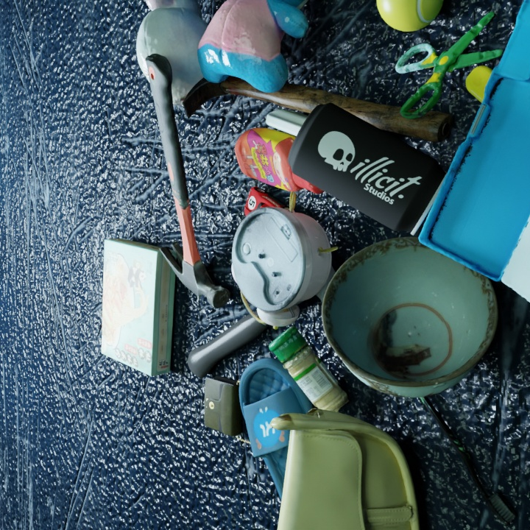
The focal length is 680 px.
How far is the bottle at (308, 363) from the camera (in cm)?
79.1
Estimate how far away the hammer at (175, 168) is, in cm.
88.4
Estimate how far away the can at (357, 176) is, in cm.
67.4
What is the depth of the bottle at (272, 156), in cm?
80.5
